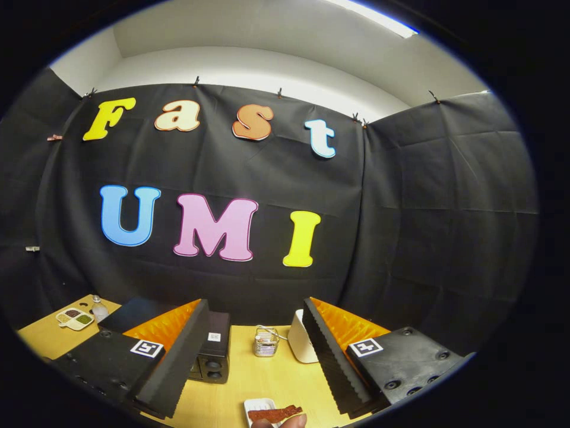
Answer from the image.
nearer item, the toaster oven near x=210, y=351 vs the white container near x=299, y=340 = toaster oven
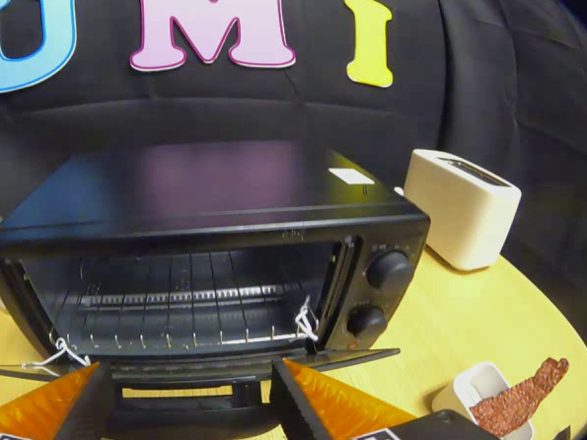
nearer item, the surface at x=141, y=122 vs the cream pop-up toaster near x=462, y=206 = cream pop-up toaster near x=462, y=206
